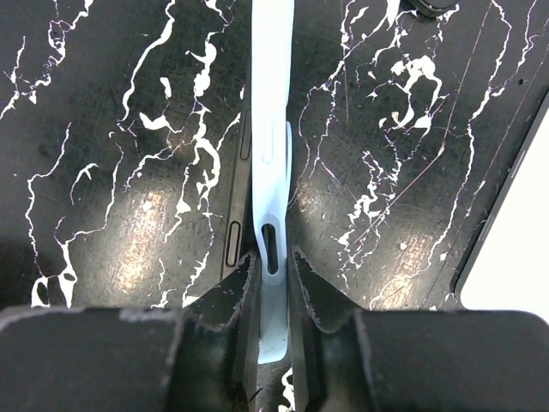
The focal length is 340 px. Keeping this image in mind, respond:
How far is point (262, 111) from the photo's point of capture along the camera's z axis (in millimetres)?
115

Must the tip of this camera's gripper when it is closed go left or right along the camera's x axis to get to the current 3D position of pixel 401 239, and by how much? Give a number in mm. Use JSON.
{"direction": "right", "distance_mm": 77}

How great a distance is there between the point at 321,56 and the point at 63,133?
5.92 inches

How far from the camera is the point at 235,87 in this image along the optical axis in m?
0.186

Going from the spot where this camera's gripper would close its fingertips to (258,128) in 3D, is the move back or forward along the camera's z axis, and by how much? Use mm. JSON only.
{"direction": "back", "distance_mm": 33}

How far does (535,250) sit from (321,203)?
0.134 metres

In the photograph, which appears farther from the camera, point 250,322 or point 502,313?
point 250,322

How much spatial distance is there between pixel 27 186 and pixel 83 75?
71 millimetres

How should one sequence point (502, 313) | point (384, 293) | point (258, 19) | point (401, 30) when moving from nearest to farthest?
point (502, 313) → point (258, 19) → point (401, 30) → point (384, 293)

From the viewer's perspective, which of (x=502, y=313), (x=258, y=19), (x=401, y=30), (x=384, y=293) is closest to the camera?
(x=502, y=313)

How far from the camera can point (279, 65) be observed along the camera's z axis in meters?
0.113

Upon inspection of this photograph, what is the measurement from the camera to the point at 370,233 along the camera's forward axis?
0.203m

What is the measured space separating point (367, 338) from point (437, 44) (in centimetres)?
20.2

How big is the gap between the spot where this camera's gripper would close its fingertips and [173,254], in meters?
0.080

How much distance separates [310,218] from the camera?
0.200 meters

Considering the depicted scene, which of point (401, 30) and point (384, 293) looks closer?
point (401, 30)

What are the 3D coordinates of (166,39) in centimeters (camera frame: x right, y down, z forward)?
(-6.0, -9.2, 18.0)

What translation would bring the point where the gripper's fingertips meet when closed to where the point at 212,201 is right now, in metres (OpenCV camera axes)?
(-0.036, -0.024, 0.047)

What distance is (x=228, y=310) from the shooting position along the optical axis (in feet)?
0.262

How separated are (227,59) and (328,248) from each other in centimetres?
12.2

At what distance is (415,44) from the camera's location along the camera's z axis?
0.607ft

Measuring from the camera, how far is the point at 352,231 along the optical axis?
20.2cm

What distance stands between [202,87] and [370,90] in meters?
0.094

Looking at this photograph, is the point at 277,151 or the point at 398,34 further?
the point at 398,34

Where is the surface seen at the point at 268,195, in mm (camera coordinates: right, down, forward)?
(-3, -5, 121)

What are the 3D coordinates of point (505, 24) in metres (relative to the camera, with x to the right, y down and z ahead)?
(0.127, -0.103, 0.185)

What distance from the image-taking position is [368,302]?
211mm
